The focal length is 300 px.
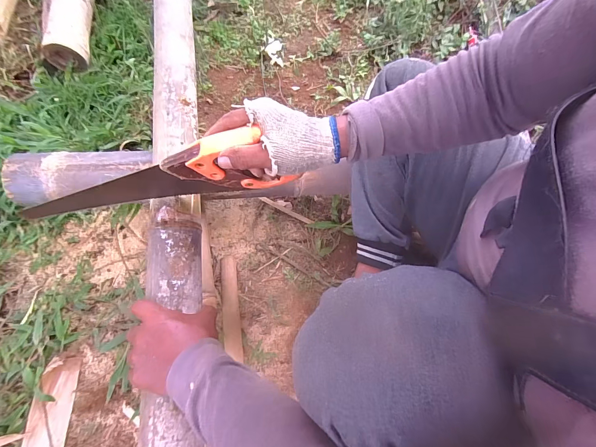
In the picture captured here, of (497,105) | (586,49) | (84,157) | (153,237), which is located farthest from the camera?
(84,157)

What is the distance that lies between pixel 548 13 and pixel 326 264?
1.584 feet

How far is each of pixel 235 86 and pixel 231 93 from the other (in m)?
0.027

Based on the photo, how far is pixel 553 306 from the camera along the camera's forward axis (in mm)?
168

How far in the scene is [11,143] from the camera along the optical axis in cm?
66.6

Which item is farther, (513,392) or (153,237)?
(153,237)

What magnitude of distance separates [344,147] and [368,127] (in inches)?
1.28

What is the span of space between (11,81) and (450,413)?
3.721ft

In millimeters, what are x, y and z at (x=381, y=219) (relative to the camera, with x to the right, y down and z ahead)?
(141, -6, 517)

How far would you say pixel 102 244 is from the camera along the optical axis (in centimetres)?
64.9

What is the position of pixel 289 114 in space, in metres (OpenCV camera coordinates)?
(-0.009, -0.120, 0.335)

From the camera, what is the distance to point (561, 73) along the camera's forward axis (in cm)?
25.2

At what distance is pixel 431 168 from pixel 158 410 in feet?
1.601

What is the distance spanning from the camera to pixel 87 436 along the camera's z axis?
515mm

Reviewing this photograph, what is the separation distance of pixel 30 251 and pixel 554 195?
2.808ft

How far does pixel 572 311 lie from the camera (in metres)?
0.158

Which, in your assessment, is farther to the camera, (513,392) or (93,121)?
(93,121)

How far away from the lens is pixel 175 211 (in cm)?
45.6

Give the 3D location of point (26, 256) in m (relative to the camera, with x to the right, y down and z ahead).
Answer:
(-0.569, 0.069, 0.639)

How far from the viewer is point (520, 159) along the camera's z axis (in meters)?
0.428

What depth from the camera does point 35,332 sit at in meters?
0.556

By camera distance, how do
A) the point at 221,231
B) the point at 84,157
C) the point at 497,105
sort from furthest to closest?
the point at 221,231 > the point at 84,157 > the point at 497,105

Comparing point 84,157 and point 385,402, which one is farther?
point 84,157
